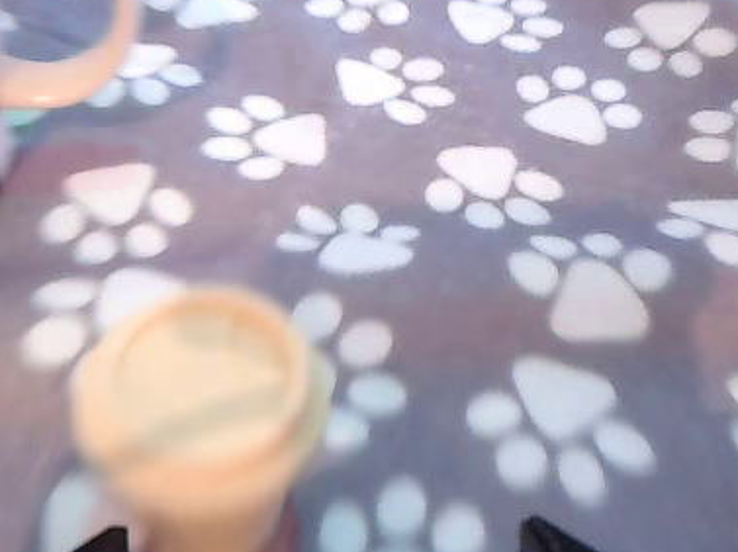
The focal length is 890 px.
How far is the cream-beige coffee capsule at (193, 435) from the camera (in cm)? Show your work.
True span ≈ 3.5 cm
Edge pixels: (115, 495), (310, 347)
Span in the image = √((310 − 115)² + (495 − 347)²) = 245 px
Depth = focal length × true span / span in the image = 890 × 3.5 / 245 = 12.7 cm
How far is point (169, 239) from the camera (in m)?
0.199
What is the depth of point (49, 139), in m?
0.217
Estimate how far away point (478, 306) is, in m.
0.188
